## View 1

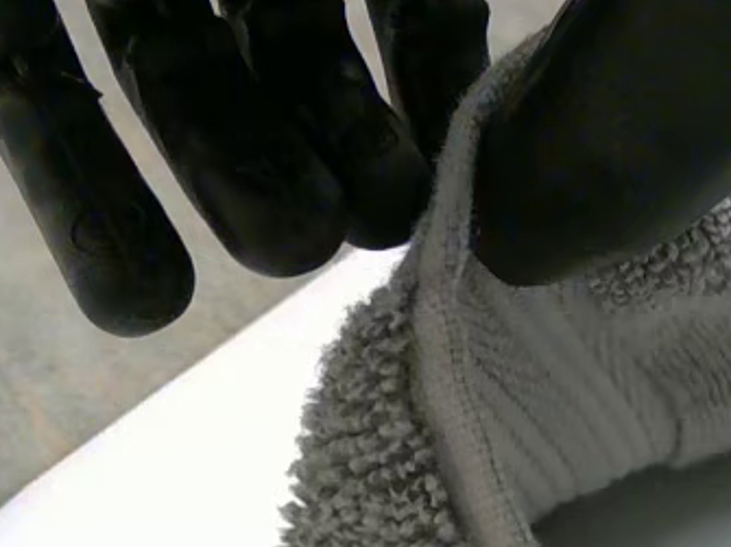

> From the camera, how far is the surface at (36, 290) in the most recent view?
Around 58.1 cm.
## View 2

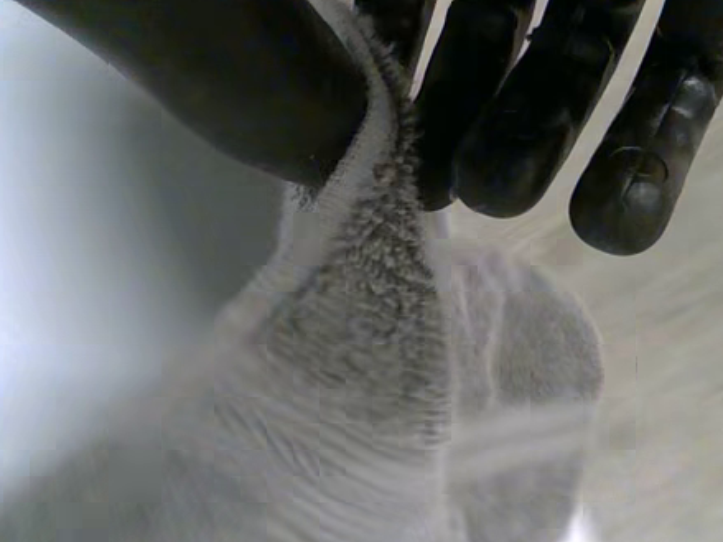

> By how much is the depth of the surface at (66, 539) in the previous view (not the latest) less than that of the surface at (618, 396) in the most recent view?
13.0 cm.
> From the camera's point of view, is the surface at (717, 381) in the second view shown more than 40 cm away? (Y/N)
Y.
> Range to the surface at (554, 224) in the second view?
Around 63.0 cm.
